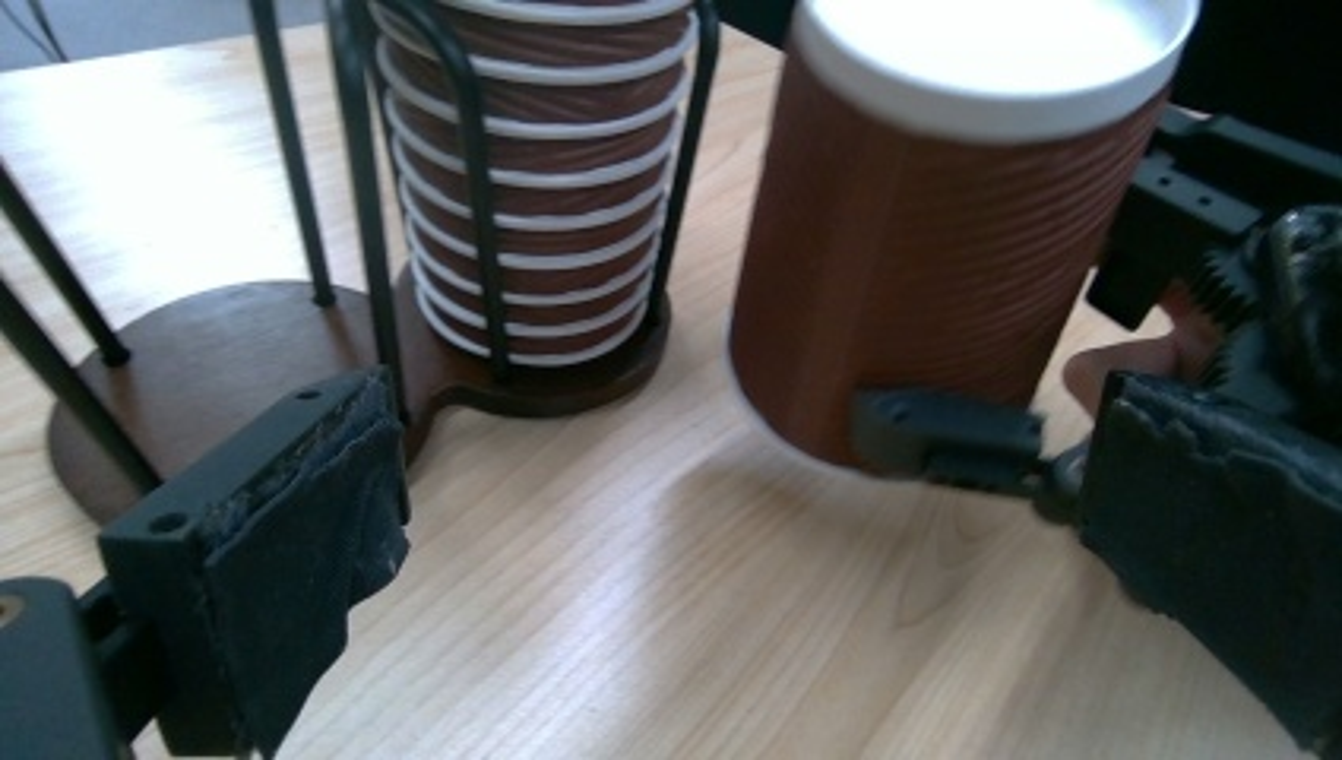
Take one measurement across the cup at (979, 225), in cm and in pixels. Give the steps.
True size ≈ 7.6 cm
Edge pixels: (759, 180), (1101, 250)
Size in the image = √((1101 − 759)² + (250 − 180)²) = 349 px
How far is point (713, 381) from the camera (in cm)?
27.1
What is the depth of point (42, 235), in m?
0.185
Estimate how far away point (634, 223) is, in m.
0.214
